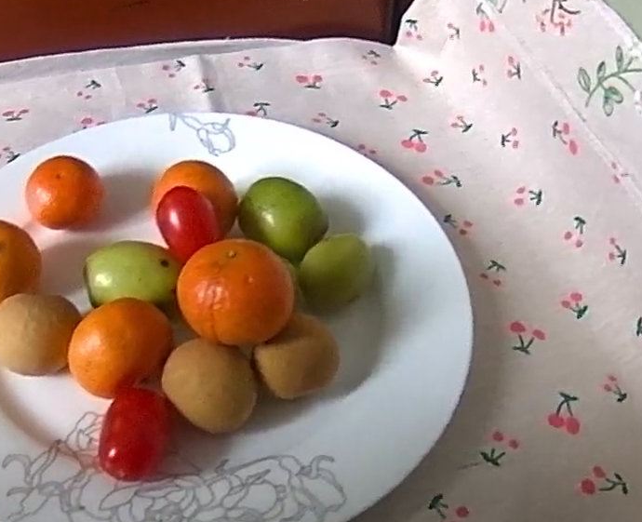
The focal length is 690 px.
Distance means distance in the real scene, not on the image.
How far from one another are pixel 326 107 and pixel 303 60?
0.039 m

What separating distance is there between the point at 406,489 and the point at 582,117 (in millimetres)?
166

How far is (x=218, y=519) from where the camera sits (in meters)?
0.177

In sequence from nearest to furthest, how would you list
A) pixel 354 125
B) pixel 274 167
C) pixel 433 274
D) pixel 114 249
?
pixel 114 249 → pixel 433 274 → pixel 274 167 → pixel 354 125

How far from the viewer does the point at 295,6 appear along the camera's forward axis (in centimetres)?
36.8

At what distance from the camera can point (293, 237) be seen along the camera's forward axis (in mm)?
243

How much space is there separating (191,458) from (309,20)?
0.267 m

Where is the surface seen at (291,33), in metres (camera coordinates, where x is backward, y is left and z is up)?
(-0.381, 0.013, 0.130)

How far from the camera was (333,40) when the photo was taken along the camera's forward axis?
376 millimetres

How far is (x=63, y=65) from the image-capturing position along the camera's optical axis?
347mm

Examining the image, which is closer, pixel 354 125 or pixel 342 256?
pixel 342 256

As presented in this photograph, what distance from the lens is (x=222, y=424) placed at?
0.645 feet

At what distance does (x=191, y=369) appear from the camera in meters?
0.195

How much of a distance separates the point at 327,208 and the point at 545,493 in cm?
13.6

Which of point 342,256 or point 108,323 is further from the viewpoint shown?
point 342,256

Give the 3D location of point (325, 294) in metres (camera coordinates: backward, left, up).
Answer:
(-0.235, -0.001, -0.011)

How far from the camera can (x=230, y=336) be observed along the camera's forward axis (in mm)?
192
